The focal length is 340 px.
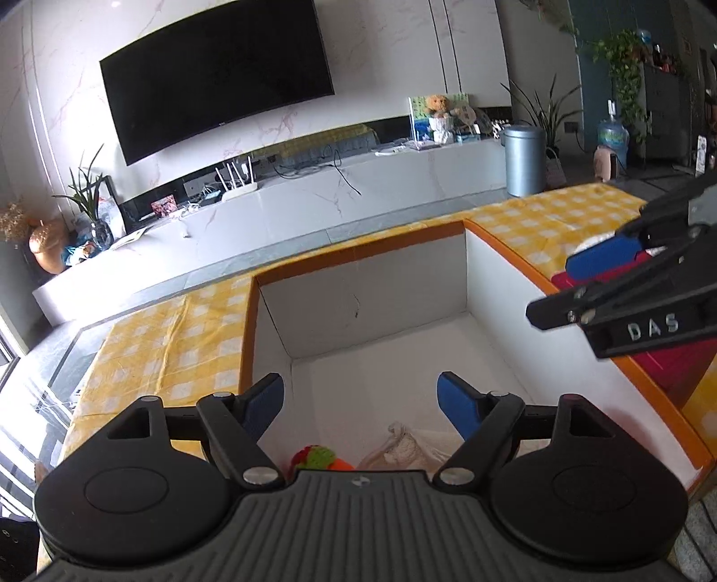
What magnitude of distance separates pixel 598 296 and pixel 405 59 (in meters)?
1.96

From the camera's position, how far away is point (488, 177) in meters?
1.76

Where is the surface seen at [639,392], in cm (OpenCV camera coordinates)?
(14.4, 4.8, 12.2)

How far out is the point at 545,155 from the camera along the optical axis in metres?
1.52

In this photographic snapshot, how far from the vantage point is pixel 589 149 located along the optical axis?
2042mm

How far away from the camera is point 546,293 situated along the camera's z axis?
0.20m

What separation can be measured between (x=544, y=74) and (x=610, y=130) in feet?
2.27

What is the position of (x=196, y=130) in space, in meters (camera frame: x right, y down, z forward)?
(-0.833, -0.860, 1.412)

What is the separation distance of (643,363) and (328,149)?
1.87 metres

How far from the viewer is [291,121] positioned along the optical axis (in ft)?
5.28

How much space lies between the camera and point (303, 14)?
1200 millimetres

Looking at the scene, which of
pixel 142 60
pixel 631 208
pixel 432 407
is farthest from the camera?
pixel 142 60

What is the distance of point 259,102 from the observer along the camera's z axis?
141.8cm

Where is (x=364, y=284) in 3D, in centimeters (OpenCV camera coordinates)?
(0.5, -1.4, 31.8)

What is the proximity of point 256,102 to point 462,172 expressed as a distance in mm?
1161

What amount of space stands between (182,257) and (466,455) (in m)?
1.82

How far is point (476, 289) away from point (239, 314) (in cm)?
31.6

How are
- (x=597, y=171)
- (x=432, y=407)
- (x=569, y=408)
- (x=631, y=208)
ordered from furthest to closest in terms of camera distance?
1. (x=597, y=171)
2. (x=631, y=208)
3. (x=432, y=407)
4. (x=569, y=408)

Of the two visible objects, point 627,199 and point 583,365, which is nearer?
point 583,365

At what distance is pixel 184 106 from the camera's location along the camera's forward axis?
1.32 metres

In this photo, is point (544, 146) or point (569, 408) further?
point (544, 146)

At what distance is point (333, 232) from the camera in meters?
1.67
